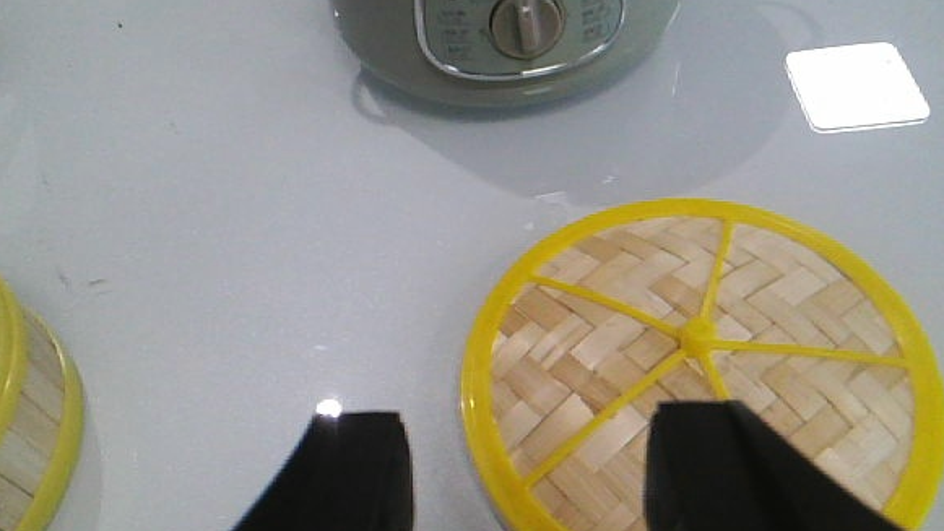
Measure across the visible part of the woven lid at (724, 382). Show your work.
Physical span ≈ 22.0 cm
Edges: (480, 472), (910, 314)
Apparent span = sqrt((910 - 480)^2 + (472 - 314)^2) = 458 px
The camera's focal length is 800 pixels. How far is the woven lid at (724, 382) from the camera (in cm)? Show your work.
Depth = focal length * physical span / apparent span = 800 * 22.0 / 458 = 38.4 cm
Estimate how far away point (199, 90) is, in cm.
57.8
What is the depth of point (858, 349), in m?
0.372
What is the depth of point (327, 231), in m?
0.482
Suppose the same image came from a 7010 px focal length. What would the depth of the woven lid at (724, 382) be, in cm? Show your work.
Depth = focal length * physical span / apparent span = 7010 * 22.0 / 458 = 336.7 cm
